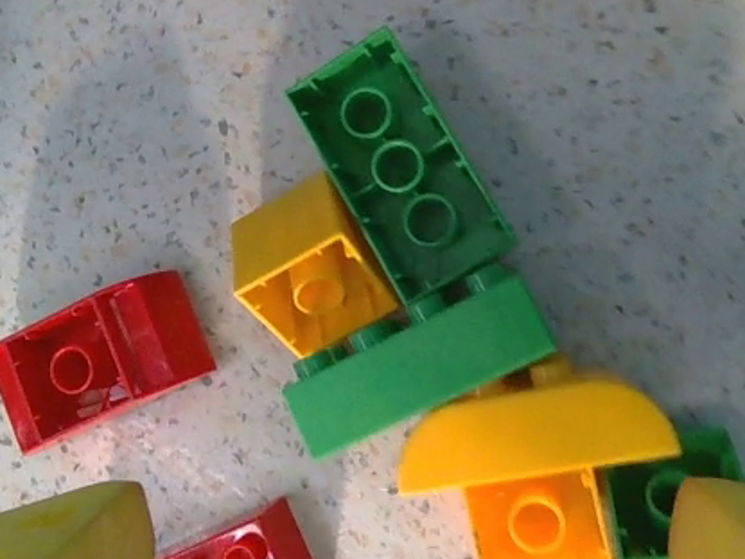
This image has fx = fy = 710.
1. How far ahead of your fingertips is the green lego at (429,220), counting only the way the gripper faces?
94 millimeters
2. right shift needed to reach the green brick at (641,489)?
yes
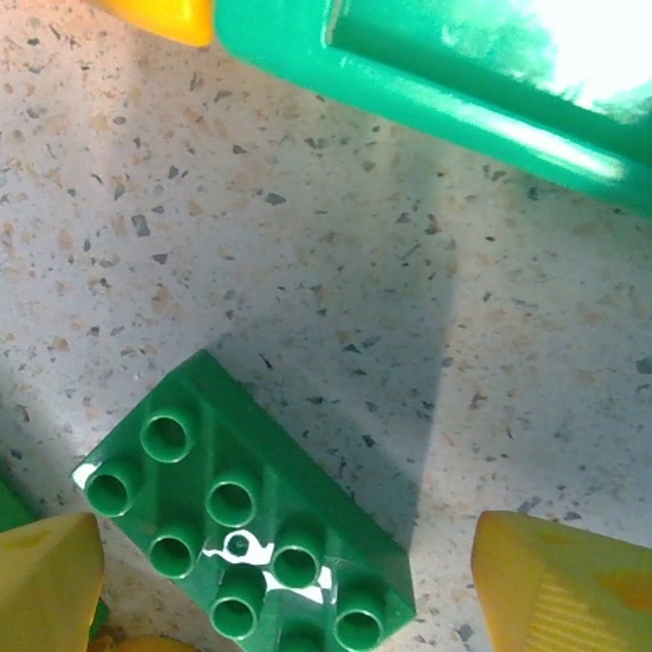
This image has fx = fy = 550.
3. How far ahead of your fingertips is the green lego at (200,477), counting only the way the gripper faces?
9 millimeters
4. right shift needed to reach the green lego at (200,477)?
no
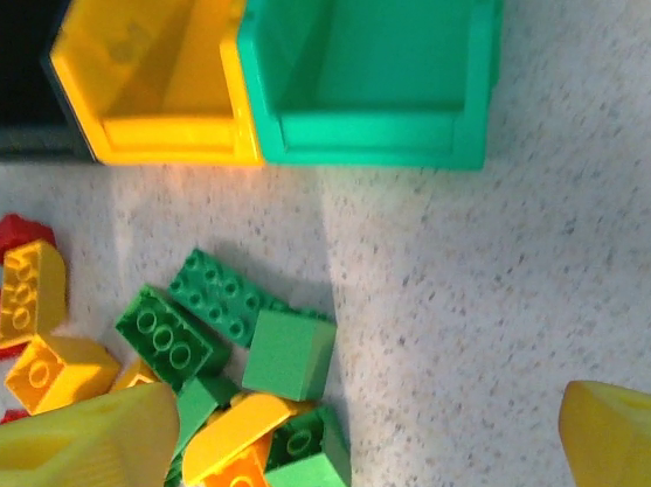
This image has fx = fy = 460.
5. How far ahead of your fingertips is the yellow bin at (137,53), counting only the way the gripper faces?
259 millimeters
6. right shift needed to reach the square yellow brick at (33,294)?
no
